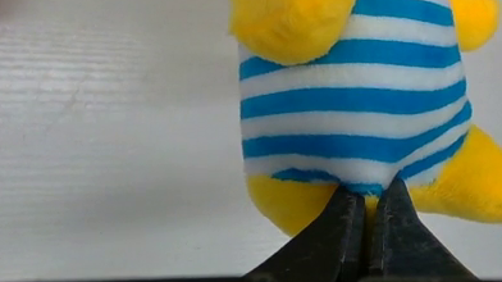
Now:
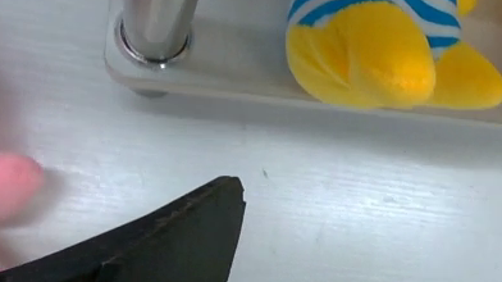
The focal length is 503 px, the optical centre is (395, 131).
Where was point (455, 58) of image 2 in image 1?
moved
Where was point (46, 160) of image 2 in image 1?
out of view
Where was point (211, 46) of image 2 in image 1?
out of view
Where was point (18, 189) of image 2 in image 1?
out of view
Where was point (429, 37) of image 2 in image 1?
moved
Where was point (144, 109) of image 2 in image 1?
out of view
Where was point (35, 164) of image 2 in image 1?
out of view
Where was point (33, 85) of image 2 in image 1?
out of view
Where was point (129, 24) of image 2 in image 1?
out of view
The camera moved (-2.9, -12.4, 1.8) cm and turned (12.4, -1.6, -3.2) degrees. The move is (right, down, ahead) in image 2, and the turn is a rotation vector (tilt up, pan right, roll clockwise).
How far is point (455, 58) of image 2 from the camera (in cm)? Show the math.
In image 1: it moved, so can't triangulate
Depth by eye ≈ 21.4 cm
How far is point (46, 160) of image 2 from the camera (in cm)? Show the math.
In image 1: out of view, so can't triangulate
Depth by eye ≈ 24.5 cm
